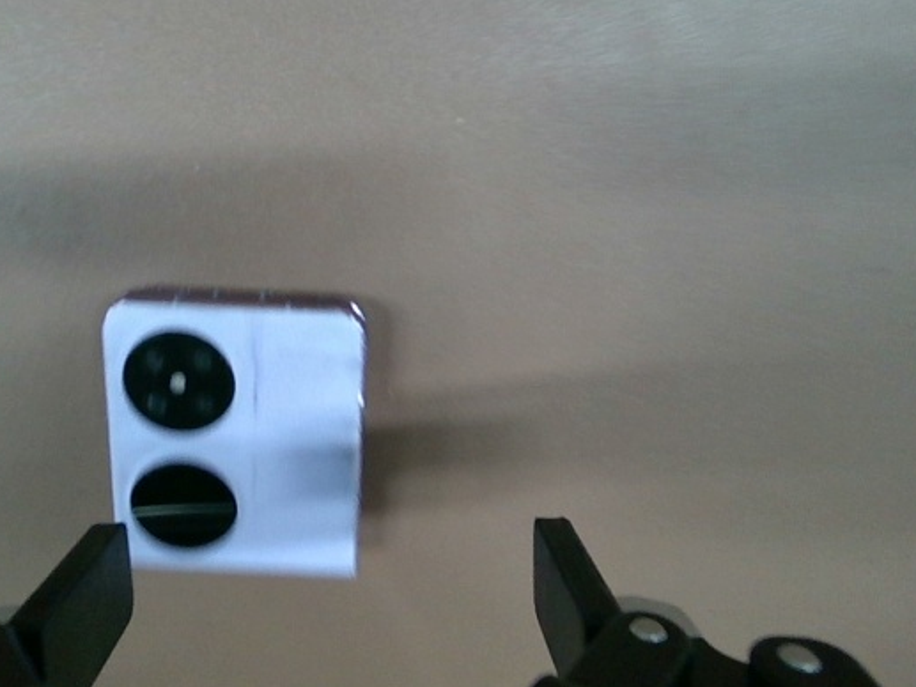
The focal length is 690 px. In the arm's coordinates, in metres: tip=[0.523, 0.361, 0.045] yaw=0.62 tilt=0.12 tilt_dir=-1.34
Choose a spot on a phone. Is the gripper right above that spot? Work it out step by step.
Phone: pixel (241, 429)
Spot straight below the gripper: (342, 478)
Gap right in the image ≈ -0.028 m
Gap up in the image ≈ 0.015 m
Image right, in the arm's axes = (cos(yaw), sin(yaw)) = (cos(0.62), sin(0.62)) = (0.814, 0.581)
Image up, in the arm's axes = (-sin(yaw), cos(yaw)) = (-0.581, 0.814)
Move = gap right × image right + gap up × image up = -0.028 × (0.814, 0.581) + 0.015 × (-0.581, 0.814) = (-0.032, -0.004) m
Target = tip + move = (0.523, 0.361) + (-0.032, -0.004) = (0.491, 0.357) m
Distance to move = √((-0.032)² + (-0.004)²) = 0.032 m
Lined up (within 0.02 m)? 0.032 ≥ 0.02, so no
